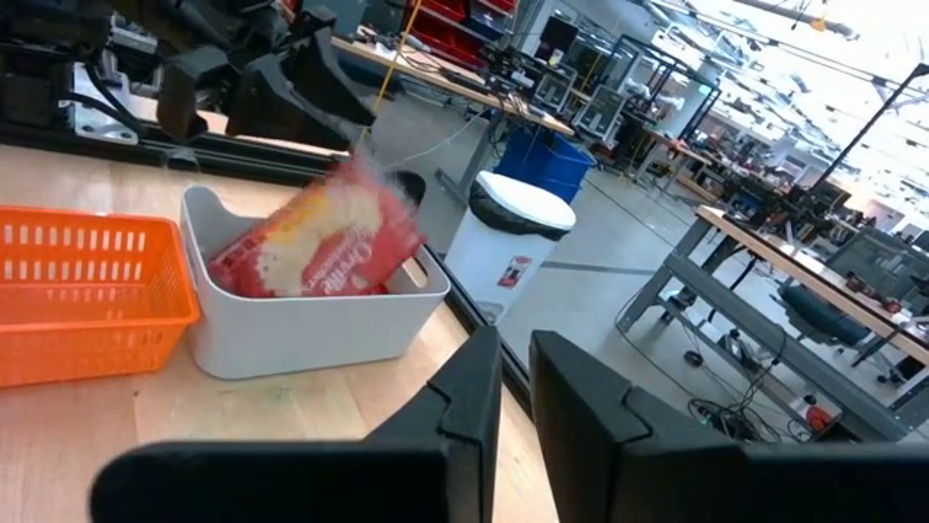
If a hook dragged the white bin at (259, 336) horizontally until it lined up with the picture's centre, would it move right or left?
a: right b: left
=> a
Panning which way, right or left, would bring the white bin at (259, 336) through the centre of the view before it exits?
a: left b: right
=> a
